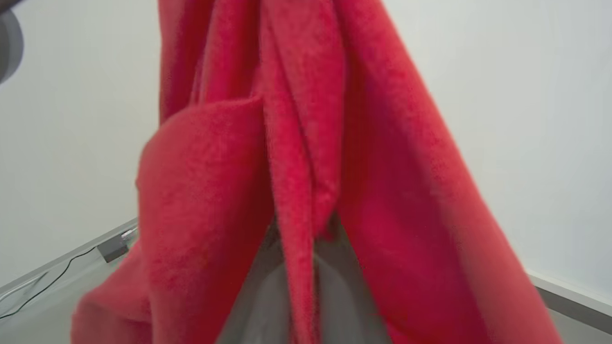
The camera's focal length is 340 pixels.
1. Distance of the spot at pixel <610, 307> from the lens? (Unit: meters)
It's roughly 0.503 meters from the lens.
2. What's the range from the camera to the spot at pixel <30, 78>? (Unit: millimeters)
That's 651 millimeters.
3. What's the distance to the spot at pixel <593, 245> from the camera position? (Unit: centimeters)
Roughly 49.9 centimeters from the viewpoint.
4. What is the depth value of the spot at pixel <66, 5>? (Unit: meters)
0.654 meters, roughly.
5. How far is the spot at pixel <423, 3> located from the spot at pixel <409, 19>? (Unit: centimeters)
3.4 centimeters
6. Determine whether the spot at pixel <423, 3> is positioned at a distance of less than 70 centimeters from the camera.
Yes
